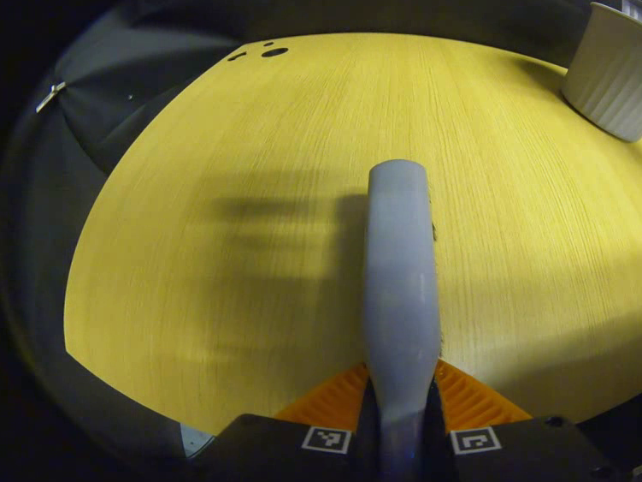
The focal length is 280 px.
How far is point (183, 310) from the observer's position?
0.200 meters

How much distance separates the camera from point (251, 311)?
18.9 cm

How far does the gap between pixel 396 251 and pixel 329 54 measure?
0.486 m

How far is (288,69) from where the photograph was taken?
0.385m

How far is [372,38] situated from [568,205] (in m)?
0.559

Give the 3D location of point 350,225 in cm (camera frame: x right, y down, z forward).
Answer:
(2.2, -1.3, 21.0)

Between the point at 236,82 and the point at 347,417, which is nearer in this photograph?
the point at 347,417

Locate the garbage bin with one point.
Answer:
(627, 78)

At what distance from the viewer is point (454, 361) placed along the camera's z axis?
0.144 meters

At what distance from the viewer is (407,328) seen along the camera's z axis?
0.104 metres

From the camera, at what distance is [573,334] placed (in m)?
0.126

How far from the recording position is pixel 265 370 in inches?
6.55

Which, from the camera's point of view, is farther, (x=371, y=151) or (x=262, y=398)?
(x=371, y=151)

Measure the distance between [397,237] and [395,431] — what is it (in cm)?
10.1

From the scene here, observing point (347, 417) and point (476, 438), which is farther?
point (347, 417)

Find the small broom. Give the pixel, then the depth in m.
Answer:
(399, 283), 0.114 m

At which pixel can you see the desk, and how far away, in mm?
(216, 283), 206 mm

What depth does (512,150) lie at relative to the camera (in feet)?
0.728

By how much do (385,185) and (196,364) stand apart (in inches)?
7.79

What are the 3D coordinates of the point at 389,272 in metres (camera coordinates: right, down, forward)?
(0.030, 0.016, 0.119)
